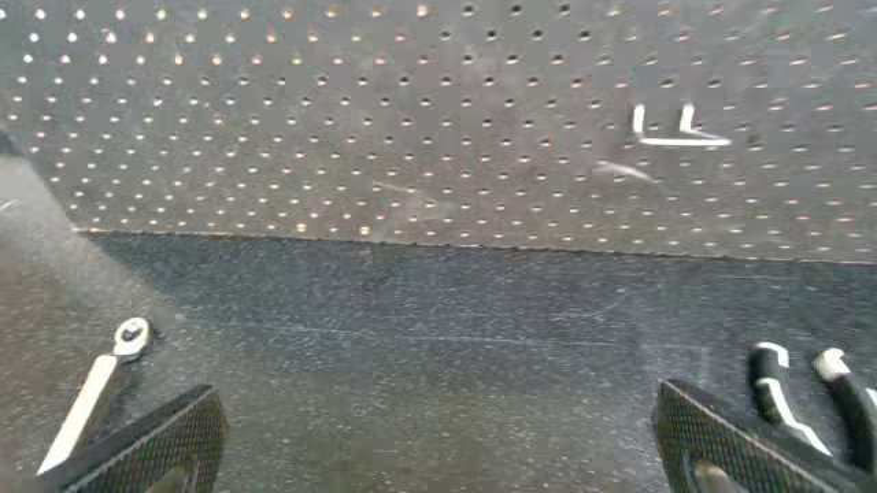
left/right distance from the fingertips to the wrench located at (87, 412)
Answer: Looks like 21.5 cm to the left.
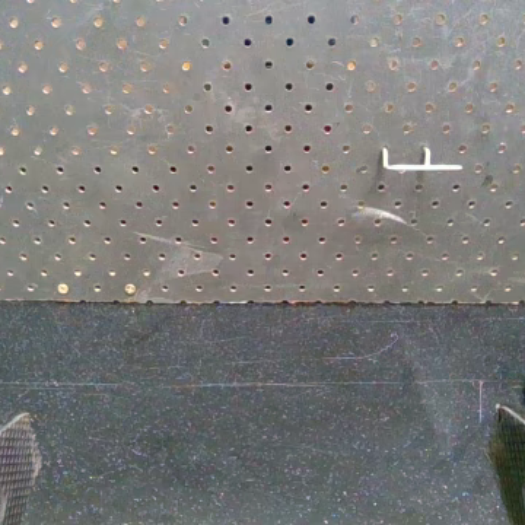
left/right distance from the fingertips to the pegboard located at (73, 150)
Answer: Looks like 13.8 cm to the left.
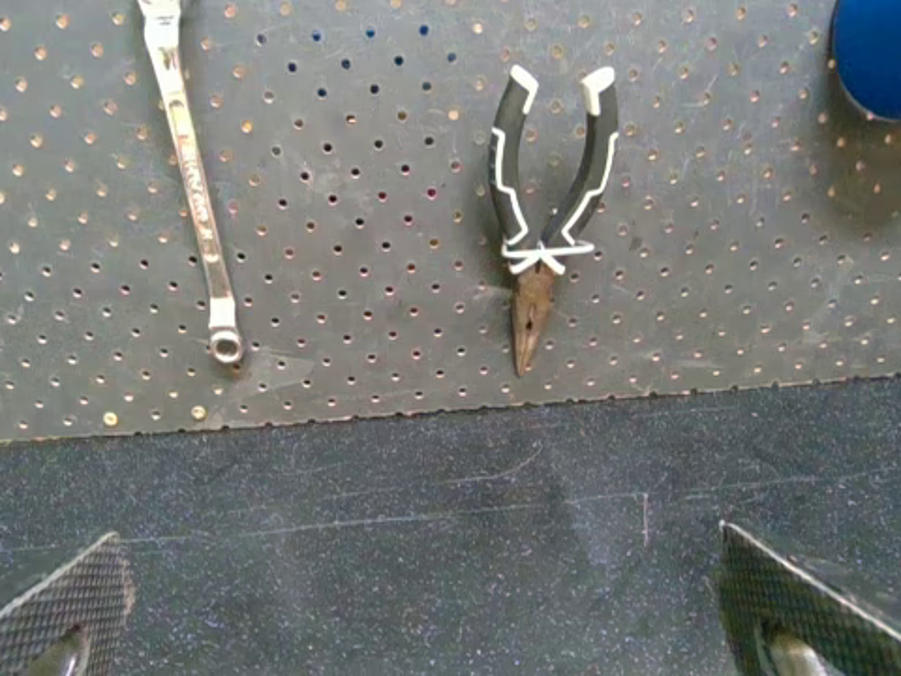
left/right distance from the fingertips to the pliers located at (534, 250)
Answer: Looks like 5.1 cm to the right.
